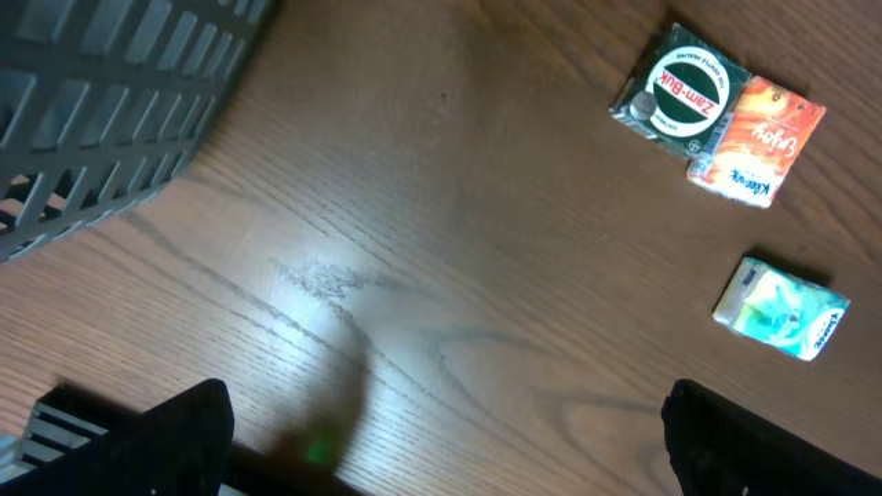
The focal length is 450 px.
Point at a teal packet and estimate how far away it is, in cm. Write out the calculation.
Location: (776, 309)
Edges: (766, 343), (794, 277)
Size in pixels = sqrt((794 - 766)^2 + (343 - 277)^2) = 72 px
Actual size ≈ 5.1 cm
Depth = focal length * actual size / size in pixels = 450 * 5.1 / 72 = 31.9 cm
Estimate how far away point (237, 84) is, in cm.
30.1
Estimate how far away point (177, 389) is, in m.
0.350
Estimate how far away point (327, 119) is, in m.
0.307
